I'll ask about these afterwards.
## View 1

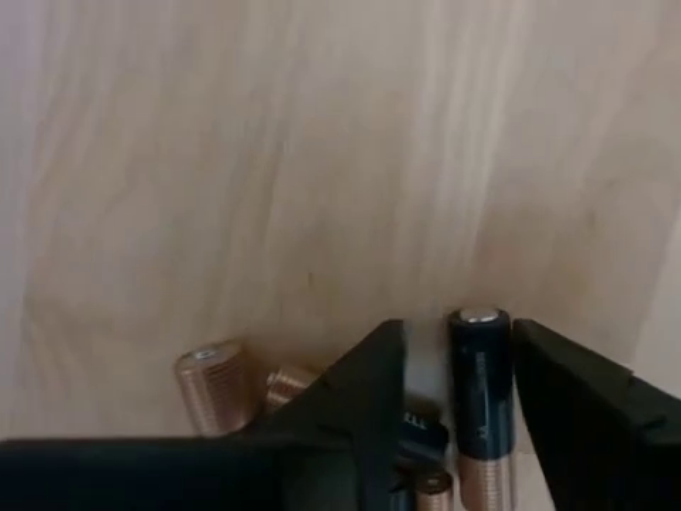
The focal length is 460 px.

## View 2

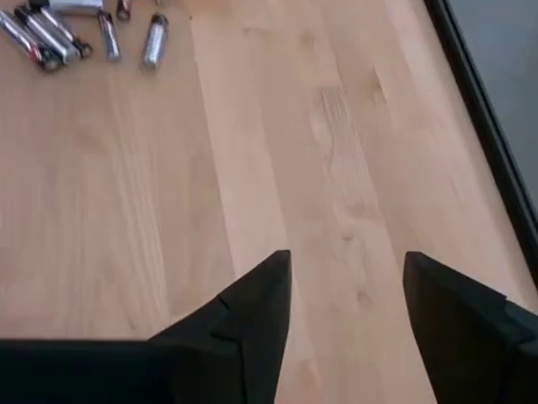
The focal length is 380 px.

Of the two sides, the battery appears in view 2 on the left.
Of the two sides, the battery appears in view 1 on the right.
